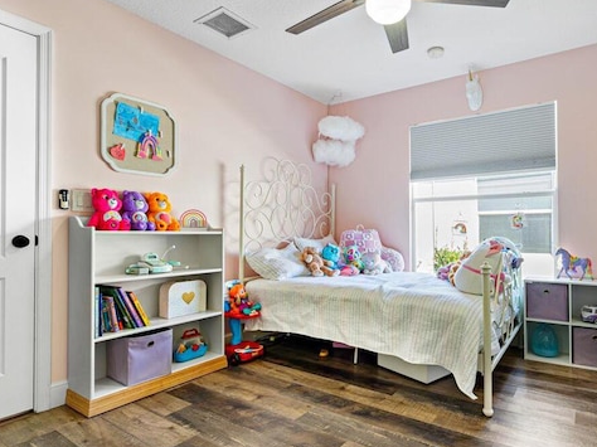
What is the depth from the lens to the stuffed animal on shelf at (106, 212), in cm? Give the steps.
Opposite edges: (87, 224), (130, 224)
Actual span across the line of sight ≈ 25.4 cm
Apparent span = 130 - 87 = 43 px
Focal length ≈ 370 px
Depth = focal length · actual span / apparent span = 370 · 25.4 / 43 = 218.6 cm
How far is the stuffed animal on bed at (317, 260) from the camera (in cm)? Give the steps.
Opposite edges: (302, 249), (338, 275)
Actual span across the line of sight ≈ 38.2 cm
Apparent span = √((338 - 302)² + (275 - 249)²) = 44 px
Depth = focal length · actual span / apparent span = 370 · 38.2 / 44 = 321.2 cm
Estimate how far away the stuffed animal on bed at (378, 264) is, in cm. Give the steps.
Opposite edges: (362, 270), (392, 270)
Actual span across the line of sight ≈ 28.8 cm
Apparent span = 392 - 362 = 30 px
Depth = focal length · actual span / apparent span = 370 · 28.8 / 30 = 355.2 cm
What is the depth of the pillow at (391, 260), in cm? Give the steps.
Opposite edges: (383, 245), (403, 271)
Actual span across the line of sight ≈ 32.8 cm
Apparent span = √((403 - 383)² + (271 - 245)²) = 33 px
Depth = focal length · actual span / apparent span = 370 · 32.8 / 33 = 367.8 cm
